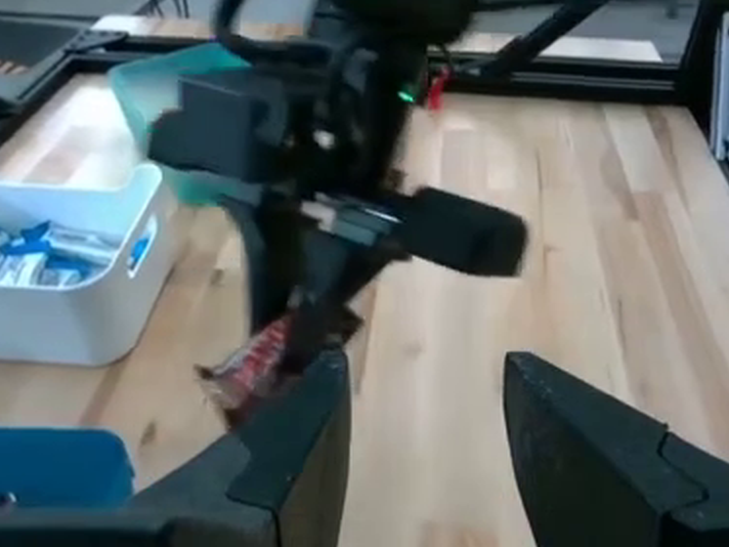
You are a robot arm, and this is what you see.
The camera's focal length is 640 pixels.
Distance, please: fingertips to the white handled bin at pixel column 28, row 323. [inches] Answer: roughly 14.5 inches
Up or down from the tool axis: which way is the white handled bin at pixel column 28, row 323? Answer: down
